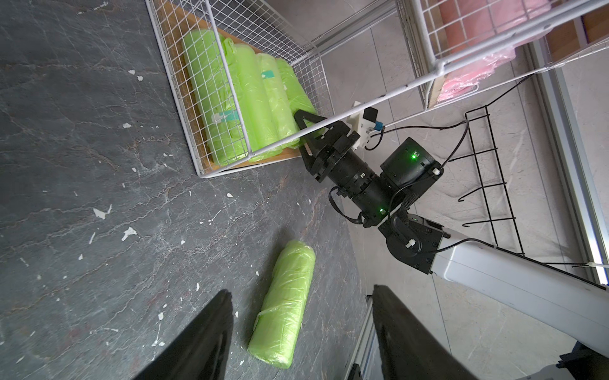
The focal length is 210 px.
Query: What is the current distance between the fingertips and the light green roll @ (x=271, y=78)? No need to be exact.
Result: Approx. 30 centimeters.
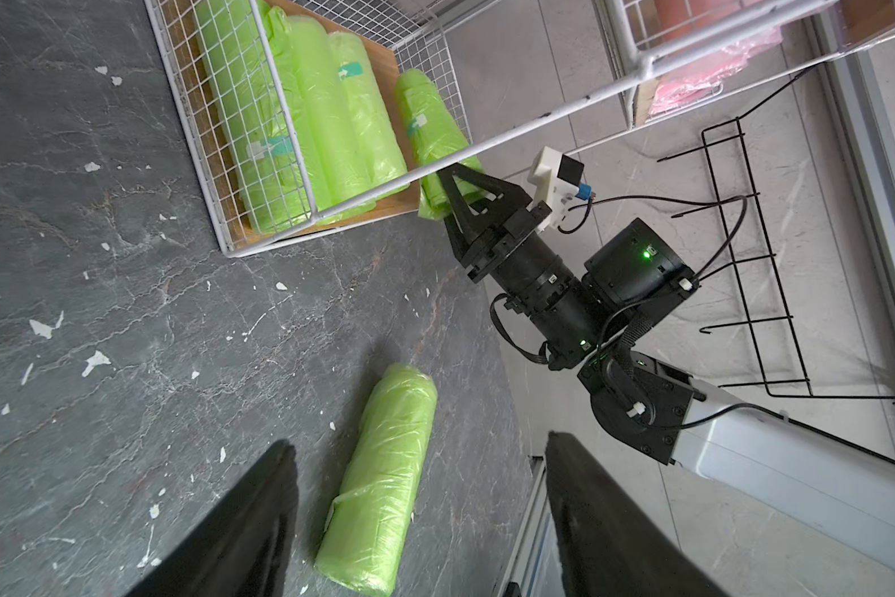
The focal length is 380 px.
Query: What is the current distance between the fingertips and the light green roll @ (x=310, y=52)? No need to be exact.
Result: Approx. 27 centimeters.
